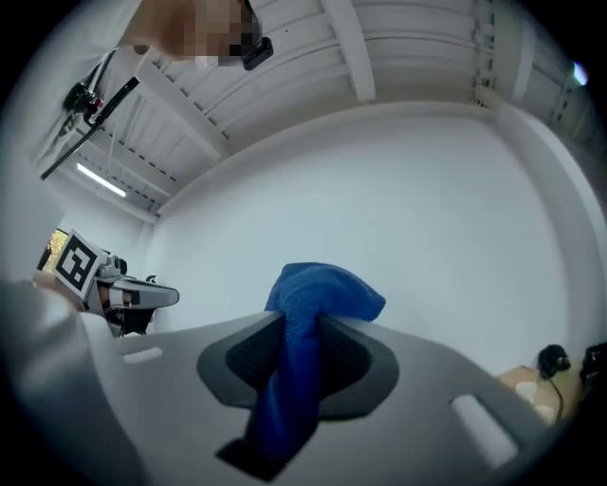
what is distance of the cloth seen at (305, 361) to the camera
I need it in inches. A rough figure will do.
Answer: In camera coordinates, the cloth seen at (305, 361) has a depth of 4 inches.
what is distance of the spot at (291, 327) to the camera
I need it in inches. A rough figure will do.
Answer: In camera coordinates, the spot at (291, 327) has a depth of 4 inches.
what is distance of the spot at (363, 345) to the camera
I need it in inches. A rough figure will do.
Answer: In camera coordinates, the spot at (363, 345) has a depth of 2 inches.
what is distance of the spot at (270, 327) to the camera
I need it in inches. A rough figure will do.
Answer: In camera coordinates, the spot at (270, 327) has a depth of 3 inches.
